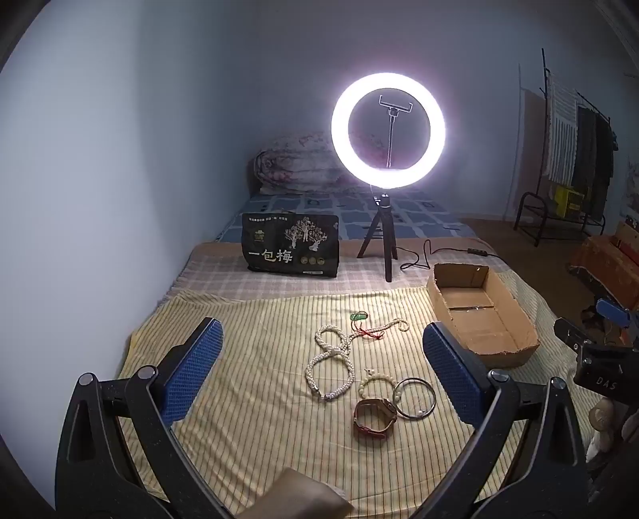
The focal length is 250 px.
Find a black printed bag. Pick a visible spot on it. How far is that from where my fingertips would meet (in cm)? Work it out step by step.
Where the fingertips would meet: pixel (319, 316), depth ≈ 13.1 cm
Black printed bag: pixel (278, 242), depth ≈ 57.1 cm
Ahead = object depth - fingertip depth = 57.1 - 13.1 = 44.0 cm
Right of the fingertips ≈ -9.7 cm
Down from the fingertips ≈ -5.7 cm
Straight-line distance = √(ahead² + right² + down²) = √(44.0² + (-9.7)² + (-5.7)²) = 45.4 cm
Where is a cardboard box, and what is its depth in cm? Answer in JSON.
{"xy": [471, 300], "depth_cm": 46.8}
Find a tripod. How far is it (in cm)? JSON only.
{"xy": [384, 211], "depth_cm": 55.3}
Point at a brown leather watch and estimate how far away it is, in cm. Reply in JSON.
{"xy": [384, 406], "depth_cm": 27.7}
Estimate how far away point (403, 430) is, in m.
0.252
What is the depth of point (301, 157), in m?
1.189
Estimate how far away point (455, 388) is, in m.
0.072
